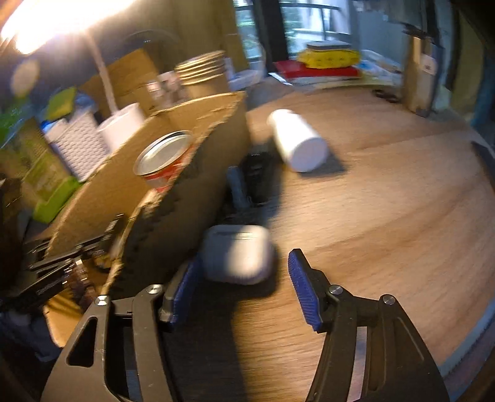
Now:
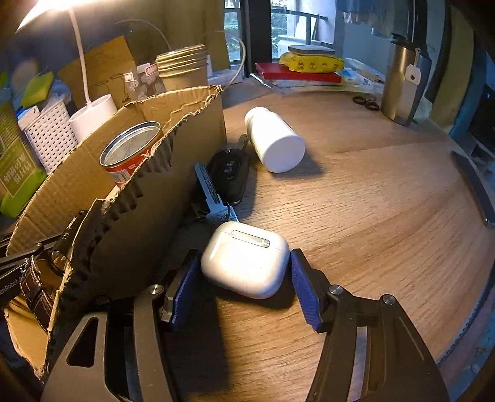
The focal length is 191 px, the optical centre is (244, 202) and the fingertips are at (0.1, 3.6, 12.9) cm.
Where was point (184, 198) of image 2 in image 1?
[217, 199]
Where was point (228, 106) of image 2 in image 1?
[251, 108]
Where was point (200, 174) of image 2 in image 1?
[230, 177]
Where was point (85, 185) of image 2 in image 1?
[121, 191]
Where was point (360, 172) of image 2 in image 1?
[380, 167]
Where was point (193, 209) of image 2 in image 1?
[224, 209]
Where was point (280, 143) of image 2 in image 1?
[303, 145]
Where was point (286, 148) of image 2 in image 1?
[309, 150]
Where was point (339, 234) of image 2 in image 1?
[359, 229]
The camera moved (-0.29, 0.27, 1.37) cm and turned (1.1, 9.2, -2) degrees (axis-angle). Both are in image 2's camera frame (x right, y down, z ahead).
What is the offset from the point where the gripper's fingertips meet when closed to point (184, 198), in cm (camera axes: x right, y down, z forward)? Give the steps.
In image 1: (217, 199)
Lens distortion: small
With the camera's turn undone = (217, 199) rotated by (-1.1, -9.2, 2) degrees = (185, 201)
Disparity in y = 201 - 198 = 3 px, too small to triangulate
Depth by eye: about 14.0 cm
Right of the camera = (x - centre x) * depth / focal length = (184 - 244) * 14.0 / 191 = -4.4 cm
Down from the camera = (y - centre y) * depth / focal length = (198 - 202) * 14.0 / 191 = -0.3 cm
From the fingertips = (right, down, depth) - fingertips = (-4.4, -0.3, 14.0) - (0.1, 3.6, 12.9) = (-4.5, -3.9, 1.1) cm
Is that point where the fingertips would close? no
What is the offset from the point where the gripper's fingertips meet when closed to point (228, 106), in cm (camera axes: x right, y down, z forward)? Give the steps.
In image 1: (251, 108)
Lens distortion: small
With the camera's turn undone = (251, 108) rotated by (-1.1, -9.2, 2) degrees = (224, 112)
Disparity in y = 112 - 106 = 6 px, too small to triangulate
Depth by eye: about 28.9 cm
Right of the camera: about -2.6 cm
Down from the camera: about -15.9 cm
From the fingertips = (right, down, depth) - fingertips = (-2.6, -15.9, 28.9) - (0.1, 3.6, 12.9) = (-2.7, -19.5, 16.0) cm
Is that point where the fingertips would close? no
